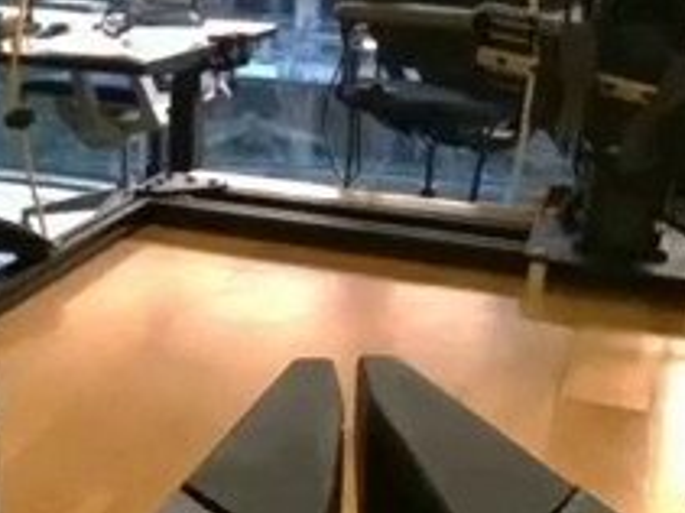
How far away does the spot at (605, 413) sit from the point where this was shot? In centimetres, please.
Its depth is about 57.6 cm.
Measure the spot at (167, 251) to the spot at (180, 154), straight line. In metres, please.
2.042 m or so.
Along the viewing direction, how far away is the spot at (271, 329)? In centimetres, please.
It's roughly 65.5 cm from the lens.
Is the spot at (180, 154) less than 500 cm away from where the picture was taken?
Yep
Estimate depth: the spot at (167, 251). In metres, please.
Close to 0.791 m.
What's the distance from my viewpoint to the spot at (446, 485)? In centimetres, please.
I'd estimate 8.1 cm.
